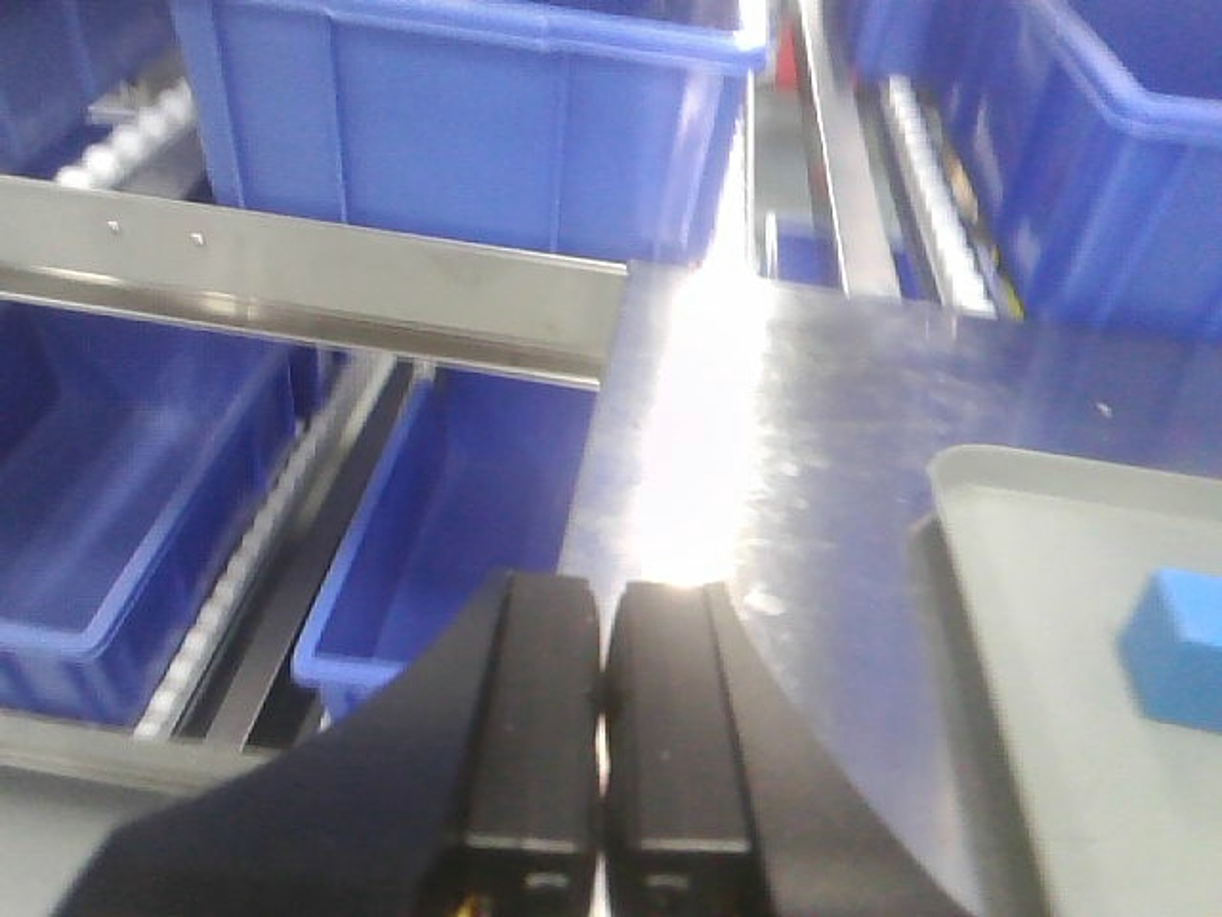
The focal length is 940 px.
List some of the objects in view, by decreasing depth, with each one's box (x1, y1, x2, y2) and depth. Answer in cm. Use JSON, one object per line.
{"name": "blue plastic bin", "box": [292, 371, 594, 718], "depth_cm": 125.0}
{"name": "blue plastic bin", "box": [0, 304, 294, 724], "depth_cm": 123.8}
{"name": "blue plastic bin", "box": [174, 0, 766, 262], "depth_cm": 53.7}
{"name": "blue plastic bin", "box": [913, 0, 1222, 338], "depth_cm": 53.6}
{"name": "gray tray", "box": [930, 447, 1222, 917], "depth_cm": 36.8}
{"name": "blue box", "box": [1121, 569, 1222, 734], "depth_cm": 28.9}

